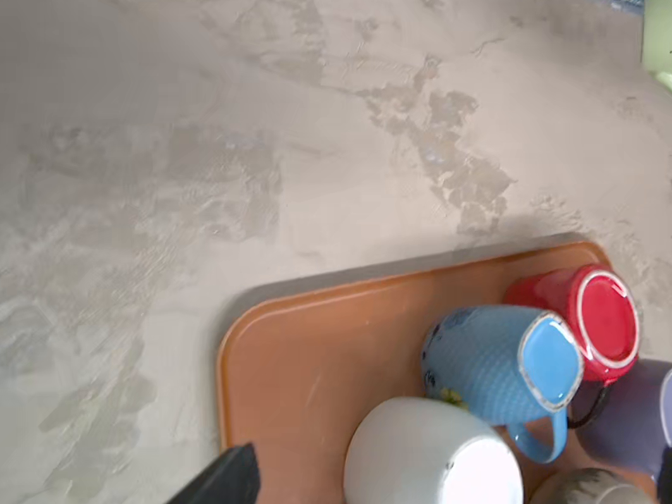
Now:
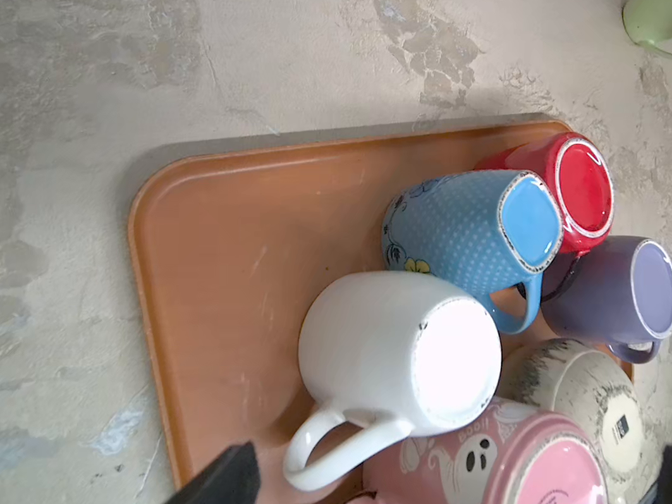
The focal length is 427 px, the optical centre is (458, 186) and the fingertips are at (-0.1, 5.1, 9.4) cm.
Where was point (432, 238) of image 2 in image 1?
[464, 370]
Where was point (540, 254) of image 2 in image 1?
[560, 392]
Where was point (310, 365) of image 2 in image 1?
[352, 490]
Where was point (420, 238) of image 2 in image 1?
[453, 368]
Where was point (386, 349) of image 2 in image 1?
[417, 485]
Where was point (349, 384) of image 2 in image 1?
out of view
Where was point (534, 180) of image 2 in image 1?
[553, 320]
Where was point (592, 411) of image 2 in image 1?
out of view
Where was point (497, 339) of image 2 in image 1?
[519, 478]
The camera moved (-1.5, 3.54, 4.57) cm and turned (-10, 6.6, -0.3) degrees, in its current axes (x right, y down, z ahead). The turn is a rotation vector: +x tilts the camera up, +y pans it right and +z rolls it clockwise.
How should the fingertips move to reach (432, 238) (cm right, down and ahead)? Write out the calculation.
Same point in image 1: (464, 370)
Lens distortion: small, but non-square pixels can throw off triangulation
Depth by eye ≈ 25.8 cm
Right of the camera ≈ -1.5 cm
Down from the camera ≈ 3.0 cm
From the fingertips = (right, down, depth) - fingertips = (-1.5, 3.0, 25.8) - (-0.1, 5.1, 9.4) = (-1.4, -2.1, 16.4) cm
Between the fingers? no
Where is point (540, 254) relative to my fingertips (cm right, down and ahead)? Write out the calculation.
Same point in image 1: (560, 392)
Lens distortion: small, but non-square pixels can throw off triangulation
Depth by eye ≈ 24.3 cm
Right of the camera ≈ 4.7 cm
Down from the camera ≈ 3.6 cm
From the fingertips = (right, down, depth) - fingertips = (4.7, 3.6, 24.3) - (-0.1, 5.1, 9.4) = (4.8, -1.5, 14.9) cm
Between the fingers? no
